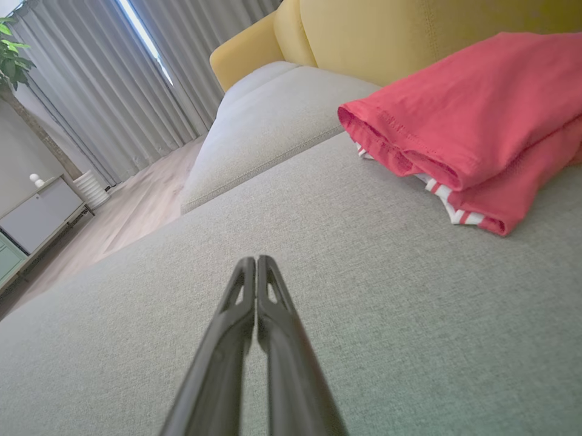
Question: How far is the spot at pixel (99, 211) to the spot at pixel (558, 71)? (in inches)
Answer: 133 inches

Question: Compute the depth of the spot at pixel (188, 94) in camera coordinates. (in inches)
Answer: 134 inches

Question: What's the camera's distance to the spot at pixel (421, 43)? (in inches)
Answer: 22 inches

